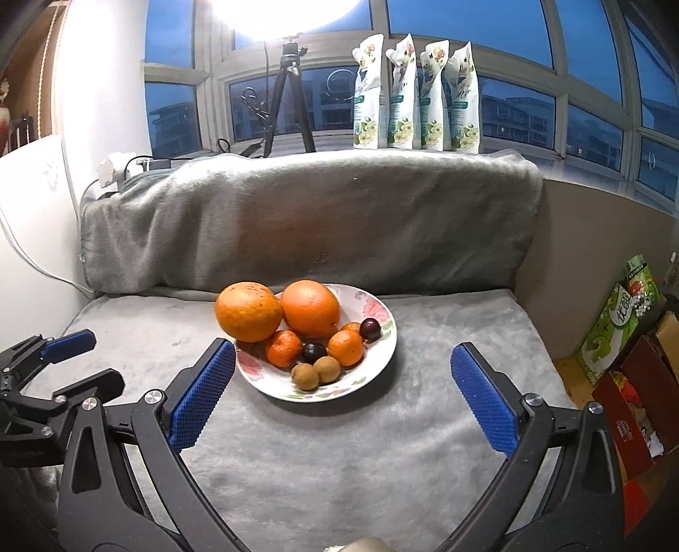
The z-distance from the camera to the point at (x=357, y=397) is 230 mm.
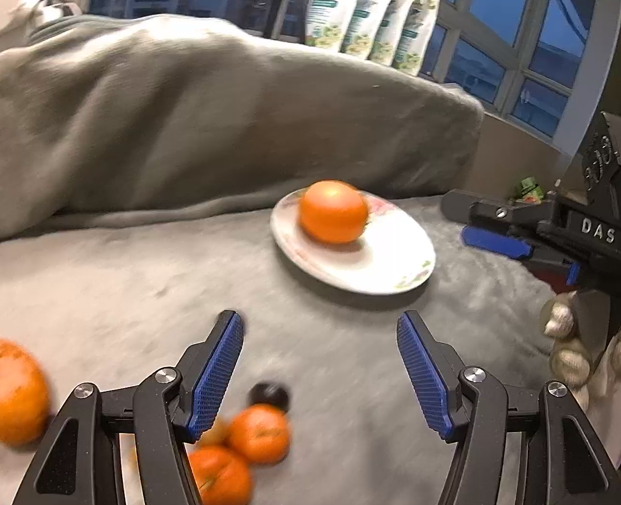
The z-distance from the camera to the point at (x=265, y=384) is 178 mm.
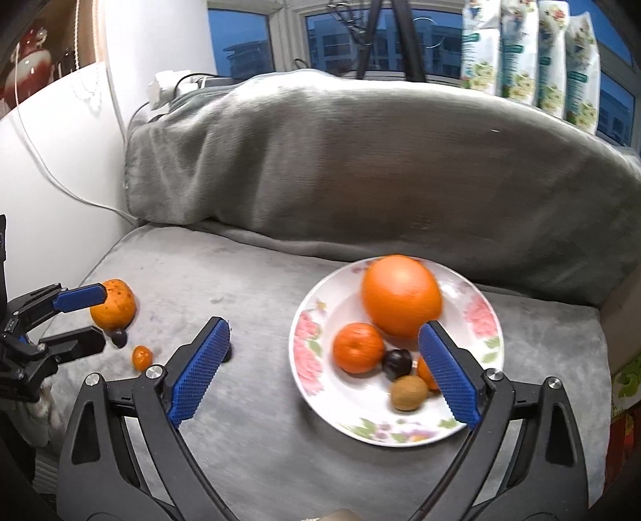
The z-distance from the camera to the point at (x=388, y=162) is 196 mm.
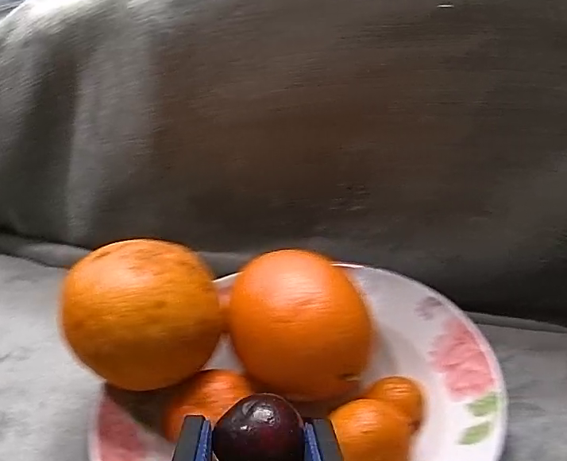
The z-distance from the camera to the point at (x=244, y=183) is 276 mm.
